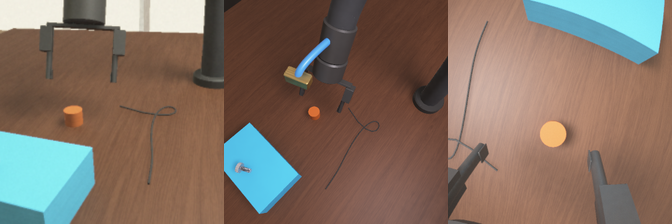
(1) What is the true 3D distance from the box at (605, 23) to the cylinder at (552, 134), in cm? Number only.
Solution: 15.3
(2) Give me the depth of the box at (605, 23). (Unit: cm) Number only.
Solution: 16.9
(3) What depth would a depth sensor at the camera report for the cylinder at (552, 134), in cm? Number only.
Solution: 19.6
